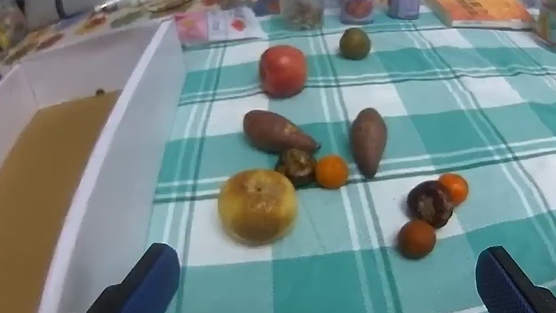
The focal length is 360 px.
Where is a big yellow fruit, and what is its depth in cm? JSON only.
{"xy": [257, 205], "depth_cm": 27.4}
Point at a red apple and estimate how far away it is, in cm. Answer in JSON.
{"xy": [283, 65], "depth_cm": 43.7}
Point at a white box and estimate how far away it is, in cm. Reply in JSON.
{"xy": [105, 60], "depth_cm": 47.6}
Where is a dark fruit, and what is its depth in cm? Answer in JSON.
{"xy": [428, 200], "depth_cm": 30.0}
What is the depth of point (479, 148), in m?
0.380
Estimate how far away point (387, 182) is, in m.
0.350
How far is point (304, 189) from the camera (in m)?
0.348
